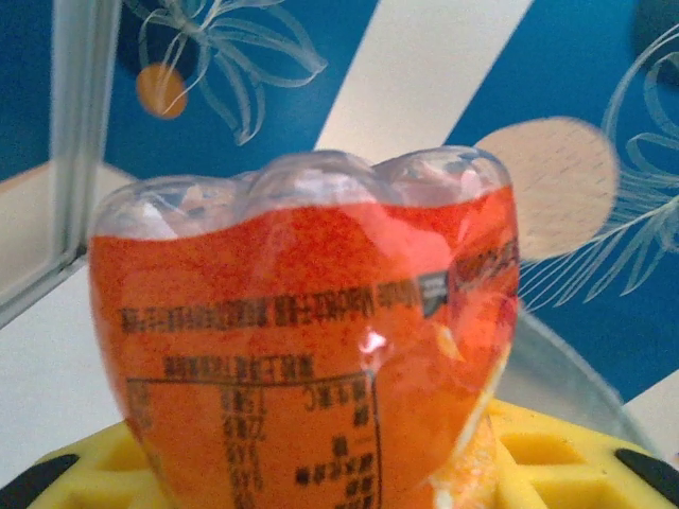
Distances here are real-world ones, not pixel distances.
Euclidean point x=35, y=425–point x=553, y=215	0.584 metres
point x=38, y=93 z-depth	0.435 metres
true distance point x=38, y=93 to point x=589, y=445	0.552 metres
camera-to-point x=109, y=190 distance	0.568 metres
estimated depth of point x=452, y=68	0.407 metres
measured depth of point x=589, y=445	0.064 metres
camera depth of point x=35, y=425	0.411 metres
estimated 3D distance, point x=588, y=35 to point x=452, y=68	0.119 metres
